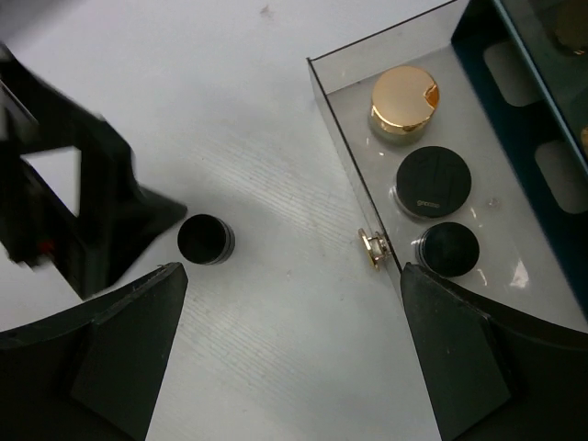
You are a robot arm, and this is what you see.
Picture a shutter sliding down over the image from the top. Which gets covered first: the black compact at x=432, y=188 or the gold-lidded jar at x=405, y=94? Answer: the gold-lidded jar
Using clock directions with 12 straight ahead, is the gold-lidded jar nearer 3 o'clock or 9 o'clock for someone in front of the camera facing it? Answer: 9 o'clock
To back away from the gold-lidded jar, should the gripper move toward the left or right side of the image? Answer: left
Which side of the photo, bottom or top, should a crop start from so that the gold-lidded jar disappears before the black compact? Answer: top
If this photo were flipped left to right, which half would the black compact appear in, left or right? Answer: left
